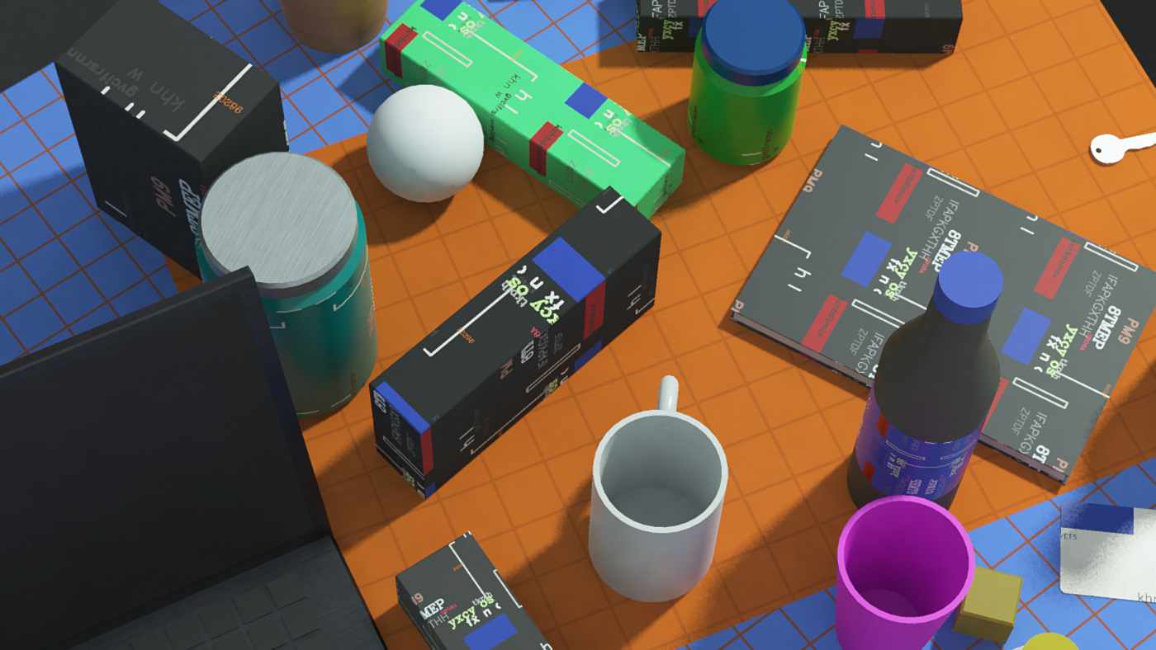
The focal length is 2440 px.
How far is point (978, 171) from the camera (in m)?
1.428
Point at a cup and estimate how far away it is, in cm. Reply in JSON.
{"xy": [899, 573], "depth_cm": 128.4}
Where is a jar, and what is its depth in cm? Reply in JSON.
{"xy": [746, 79], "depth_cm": 134.4}
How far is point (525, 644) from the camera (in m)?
1.246
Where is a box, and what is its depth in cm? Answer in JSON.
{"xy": [515, 341], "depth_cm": 127.3}
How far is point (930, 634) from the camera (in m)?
1.234
